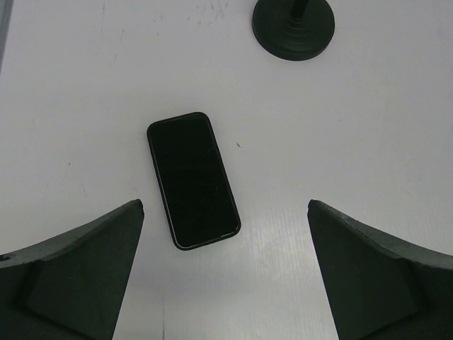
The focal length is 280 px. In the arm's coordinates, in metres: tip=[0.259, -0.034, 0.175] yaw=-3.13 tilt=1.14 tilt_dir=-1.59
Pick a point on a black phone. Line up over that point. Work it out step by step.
Black phone: at (192, 180)
Where the gripper would land: (217, 227)
Error right in the picture: about -0.028 m
Error up in the picture: about 0.050 m
Picture right, in the arm's axes = (cos(yaw), sin(yaw)) = (cos(-3.13), sin(-3.13)) = (-1.000, -0.012)
Picture up, in the arm's axes = (-sin(yaw), cos(yaw)) = (0.012, -1.000)
Move = error right * picture right + error up * picture up = -0.028 * (-1.000, -0.012) + 0.050 * (0.012, -1.000) = (0.029, -0.050) m
Target = tip + move = (0.259, -0.034) + (0.029, -0.050) = (0.288, -0.084) m
Distance to move = sqrt(0.029^2 + (-0.050)^2) = 0.058 m
Already lined up (within 0.02 m)? 0.058 >= 0.02, so no
